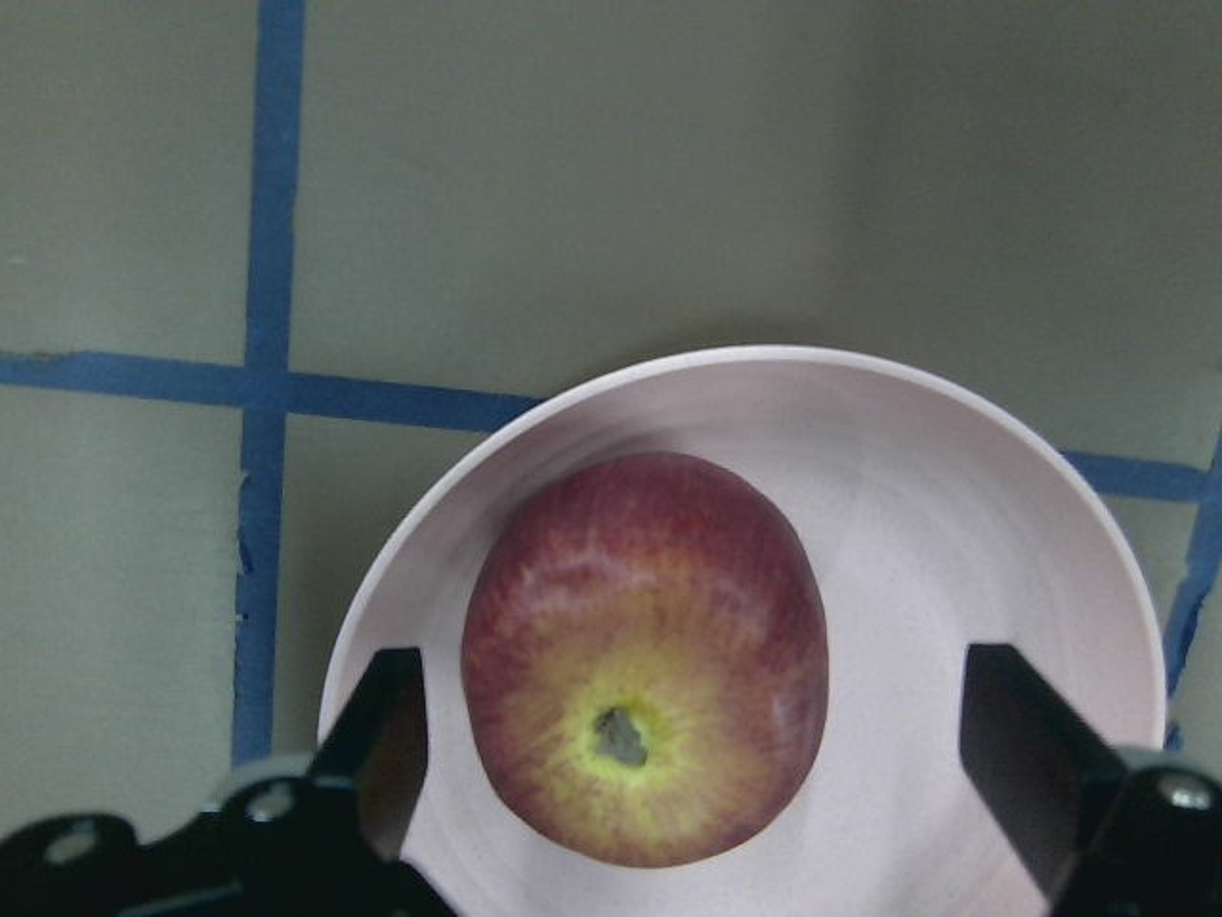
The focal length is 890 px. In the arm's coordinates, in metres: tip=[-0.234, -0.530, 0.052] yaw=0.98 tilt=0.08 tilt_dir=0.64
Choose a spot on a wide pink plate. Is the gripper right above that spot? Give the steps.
Wide pink plate: pixel (948, 530)
Where the gripper would land: (691, 671)
Error right in the picture ≈ 0.070 m
Error up in the picture ≈ 0.006 m
Picture right, in the arm's axes = (cos(yaw), sin(yaw)) = (cos(0.98), sin(0.98)) = (0.557, 0.830)
Picture up, in the arm's axes = (-sin(yaw), cos(yaw)) = (-0.830, 0.557)
Move = error right × picture right + error up × picture up = 0.070 × (0.557, 0.830) + 0.006 × (-0.830, 0.557) = (0.034, 0.061) m
Target = tip + move = (-0.234, -0.530) + (0.034, 0.061) = (-0.200, -0.469) m
Length of the move = √(0.034² + 0.061²) = 0.070 m
Lined up (within 0.02 m)? 0.070 ≥ 0.02, so no
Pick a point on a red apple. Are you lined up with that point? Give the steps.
Red apple: pixel (646, 635)
Where the gripper would land: (691, 671)
Error right in the picture ≈ -0.008 m
Error up in the picture ≈ 0.009 m
Picture right, in the arm's axes = (cos(yaw), sin(yaw)) = (cos(0.98), sin(0.98)) = (0.557, 0.830)
Picture up, in the arm's axes = (-sin(yaw), cos(yaw)) = (-0.830, 0.557)
Move = error right × picture right + error up × picture up = -0.008 × (0.557, 0.830) + 0.009 × (-0.830, 0.557) = (-0.012, -0.002) m
Target = tip + move = (-0.234, -0.530) + (-0.012, -0.002) = (-0.246, -0.532) m
Length of the move = √((-0.012)² + (-0.002)²) = 0.012 m
Lined up (within 0.02 m)? 0.012 < 0.02, so yes
